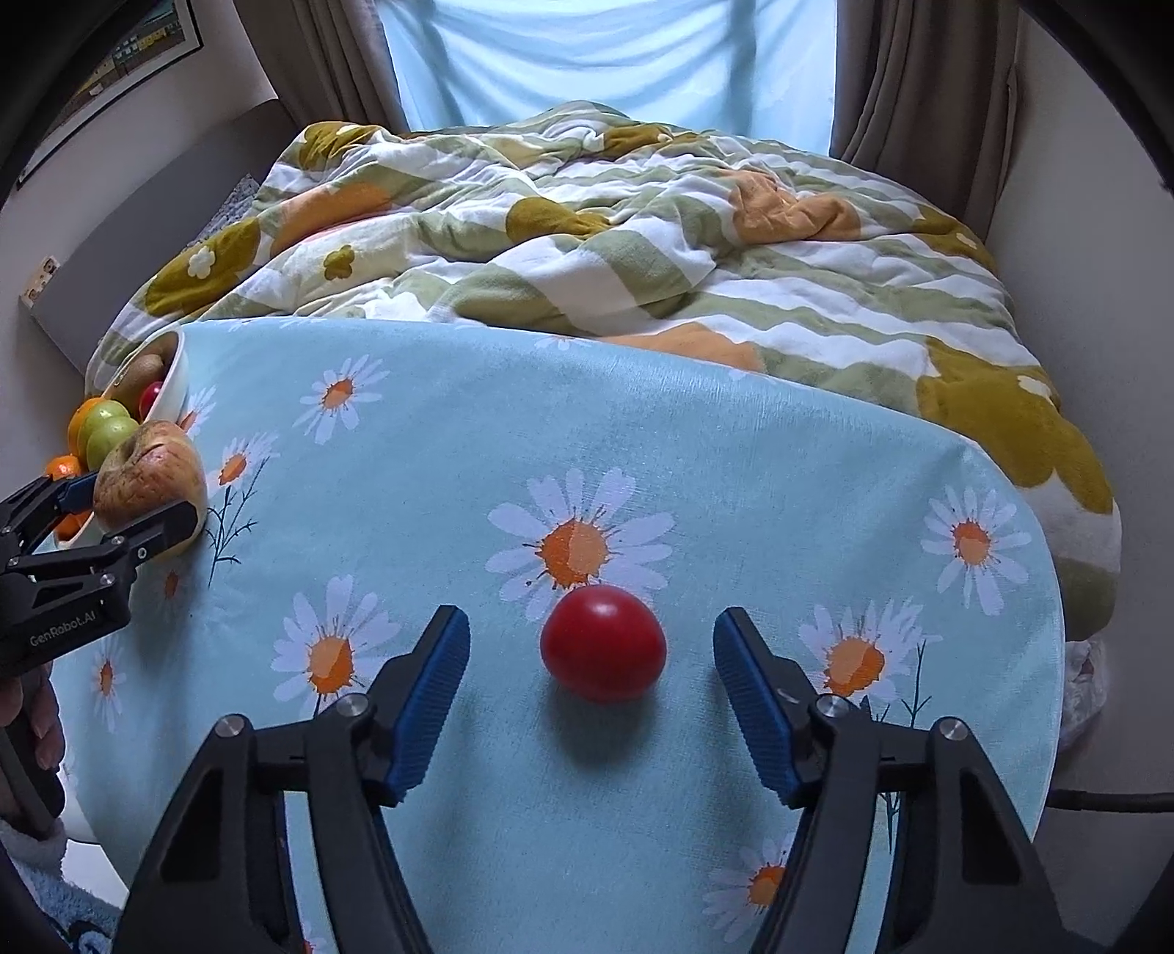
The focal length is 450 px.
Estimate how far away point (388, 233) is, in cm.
56.0
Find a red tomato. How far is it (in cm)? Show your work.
Location: (601, 643)
Edges: (551, 613), (658, 676)
Span in the image = √((658 − 551)² + (676 − 613)²) = 124 px
Real span ≈ 3.2 cm
Depth = focal length × real span ÷ span in the image = 450 × 3.2 ÷ 124 = 11.6 cm
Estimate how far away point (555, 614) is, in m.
0.116
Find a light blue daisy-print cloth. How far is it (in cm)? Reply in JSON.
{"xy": [393, 472], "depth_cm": 17.0}
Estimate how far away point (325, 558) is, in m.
0.155
